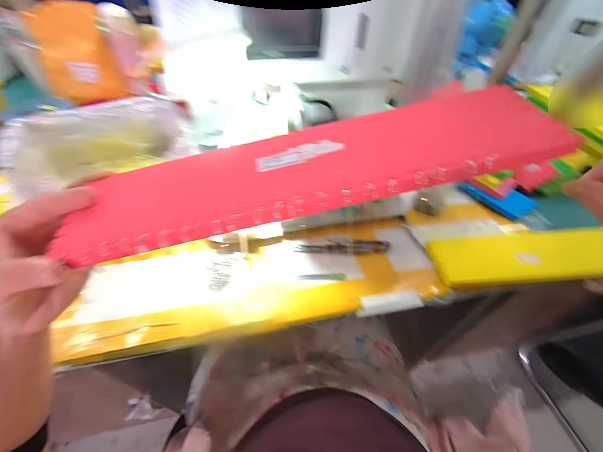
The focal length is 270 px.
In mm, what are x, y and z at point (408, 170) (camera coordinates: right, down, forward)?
(67, -35, 168)

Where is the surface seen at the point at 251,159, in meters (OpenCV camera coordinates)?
(-0.037, -0.049, 0.197)

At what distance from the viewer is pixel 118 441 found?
845mm

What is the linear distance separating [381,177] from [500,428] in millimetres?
454

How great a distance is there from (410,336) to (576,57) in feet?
3.739

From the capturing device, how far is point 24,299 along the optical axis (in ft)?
0.618

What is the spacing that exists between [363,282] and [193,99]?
0.395m

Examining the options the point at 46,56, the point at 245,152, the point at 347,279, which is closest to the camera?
the point at 245,152

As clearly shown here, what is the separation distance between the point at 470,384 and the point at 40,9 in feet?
5.627

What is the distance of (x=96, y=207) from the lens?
0.625 ft

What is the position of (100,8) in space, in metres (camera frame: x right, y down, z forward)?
(-0.566, -0.612, 0.755)

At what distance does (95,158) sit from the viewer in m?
0.499

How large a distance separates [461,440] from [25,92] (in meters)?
1.585

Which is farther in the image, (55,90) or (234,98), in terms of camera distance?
(55,90)

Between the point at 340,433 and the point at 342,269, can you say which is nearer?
the point at 340,433

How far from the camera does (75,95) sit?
0.830 metres

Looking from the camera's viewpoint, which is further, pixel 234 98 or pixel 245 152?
pixel 234 98

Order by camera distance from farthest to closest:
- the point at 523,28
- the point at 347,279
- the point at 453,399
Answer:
1. the point at 453,399
2. the point at 523,28
3. the point at 347,279

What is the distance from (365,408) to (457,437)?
191mm

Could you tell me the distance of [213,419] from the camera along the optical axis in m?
0.414

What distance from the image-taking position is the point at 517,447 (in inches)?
13.53

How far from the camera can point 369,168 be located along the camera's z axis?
0.572ft

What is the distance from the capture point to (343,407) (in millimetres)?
363
